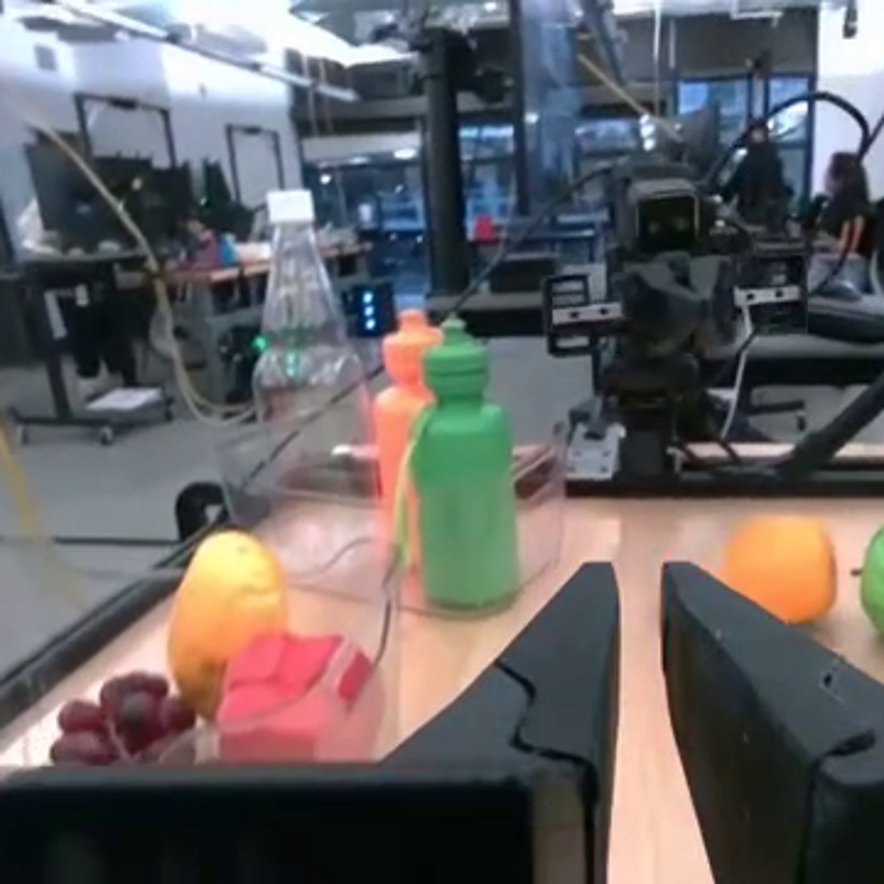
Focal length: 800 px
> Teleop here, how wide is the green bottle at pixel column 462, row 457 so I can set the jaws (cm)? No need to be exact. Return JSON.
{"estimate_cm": 7}
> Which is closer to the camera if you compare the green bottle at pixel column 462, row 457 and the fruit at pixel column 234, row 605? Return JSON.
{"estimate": "fruit"}
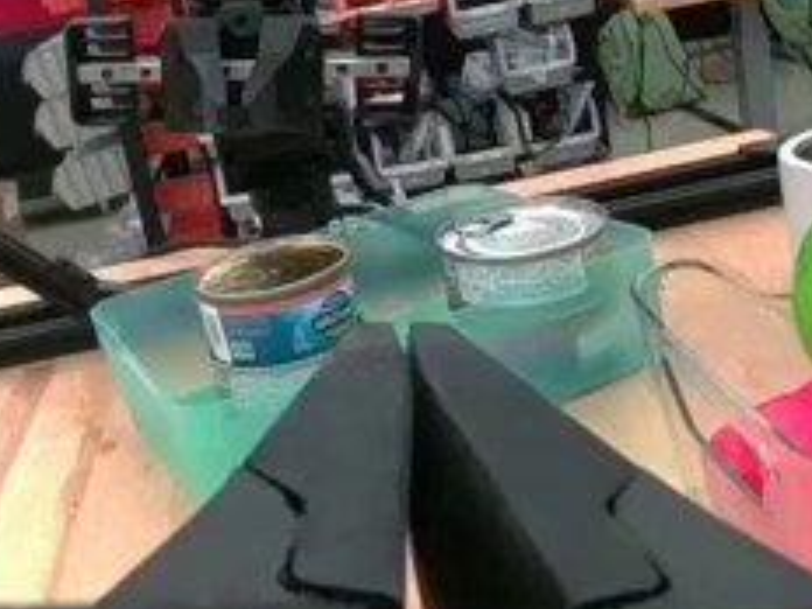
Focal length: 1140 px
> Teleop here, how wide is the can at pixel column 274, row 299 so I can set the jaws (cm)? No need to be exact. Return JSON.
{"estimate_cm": 8}
